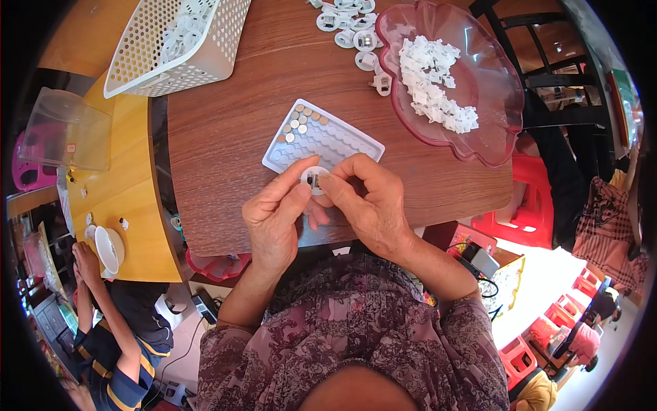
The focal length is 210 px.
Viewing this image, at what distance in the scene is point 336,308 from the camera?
0.24 m

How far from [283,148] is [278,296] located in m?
0.27

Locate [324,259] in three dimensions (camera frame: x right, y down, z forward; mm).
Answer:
(-15, 108, 394)

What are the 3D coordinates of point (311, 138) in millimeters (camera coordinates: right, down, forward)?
(-27, -83, 260)

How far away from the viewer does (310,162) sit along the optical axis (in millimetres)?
208

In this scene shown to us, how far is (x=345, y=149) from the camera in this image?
0.26m

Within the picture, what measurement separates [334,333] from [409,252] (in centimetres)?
12.9

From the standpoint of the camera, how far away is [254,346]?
0.637 ft

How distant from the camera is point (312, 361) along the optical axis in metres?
0.17

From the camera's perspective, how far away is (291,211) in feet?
0.64

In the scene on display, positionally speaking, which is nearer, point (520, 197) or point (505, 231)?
point (505, 231)

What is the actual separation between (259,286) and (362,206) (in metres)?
0.16

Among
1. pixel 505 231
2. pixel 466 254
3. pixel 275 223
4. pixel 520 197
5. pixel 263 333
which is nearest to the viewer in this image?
pixel 275 223

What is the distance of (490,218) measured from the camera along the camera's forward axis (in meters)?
0.73

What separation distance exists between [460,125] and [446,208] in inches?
5.03

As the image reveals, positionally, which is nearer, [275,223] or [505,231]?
[275,223]

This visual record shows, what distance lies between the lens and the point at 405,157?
27.2 centimetres

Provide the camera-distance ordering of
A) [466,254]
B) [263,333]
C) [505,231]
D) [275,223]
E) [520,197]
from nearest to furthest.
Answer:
[275,223]
[263,333]
[466,254]
[505,231]
[520,197]

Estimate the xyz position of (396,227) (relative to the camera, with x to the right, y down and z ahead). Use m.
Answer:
(0.060, 0.023, 0.190)

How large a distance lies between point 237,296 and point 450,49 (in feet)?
1.62

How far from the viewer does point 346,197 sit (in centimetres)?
19.4

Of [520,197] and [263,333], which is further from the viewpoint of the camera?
[520,197]

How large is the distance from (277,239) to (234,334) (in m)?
0.18
